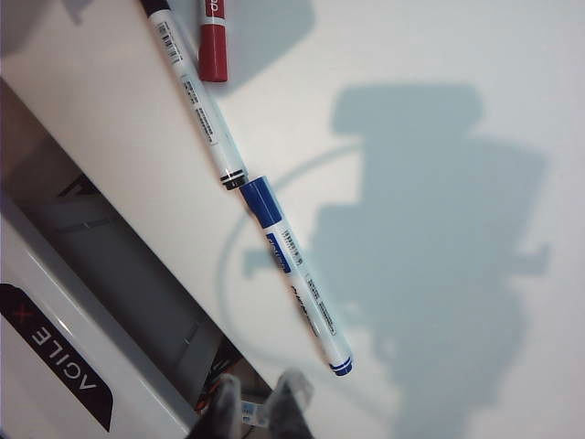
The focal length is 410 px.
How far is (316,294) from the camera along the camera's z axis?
278mm

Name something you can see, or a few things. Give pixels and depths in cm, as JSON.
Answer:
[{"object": "blue marker", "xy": [297, 275], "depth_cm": 27.2}]

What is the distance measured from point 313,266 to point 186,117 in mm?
129

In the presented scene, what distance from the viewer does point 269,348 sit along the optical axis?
0.298 metres

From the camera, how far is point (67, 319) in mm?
316

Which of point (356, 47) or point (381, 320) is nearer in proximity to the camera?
point (356, 47)

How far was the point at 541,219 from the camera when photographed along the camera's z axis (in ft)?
0.863

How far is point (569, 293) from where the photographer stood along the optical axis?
10.65 inches

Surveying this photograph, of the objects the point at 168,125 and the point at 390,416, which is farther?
the point at 390,416

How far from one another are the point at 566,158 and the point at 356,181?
0.127 metres

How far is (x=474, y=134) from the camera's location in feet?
0.841

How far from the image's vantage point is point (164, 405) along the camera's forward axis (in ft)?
1.070

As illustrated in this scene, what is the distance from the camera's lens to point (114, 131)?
0.905 feet

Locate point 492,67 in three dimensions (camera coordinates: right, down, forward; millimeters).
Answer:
(115, -90, 248)

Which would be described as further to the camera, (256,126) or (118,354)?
(118,354)

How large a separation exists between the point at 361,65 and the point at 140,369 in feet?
0.910

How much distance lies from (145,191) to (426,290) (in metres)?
0.200

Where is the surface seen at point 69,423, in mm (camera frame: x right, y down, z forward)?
(-184, 165, 335)
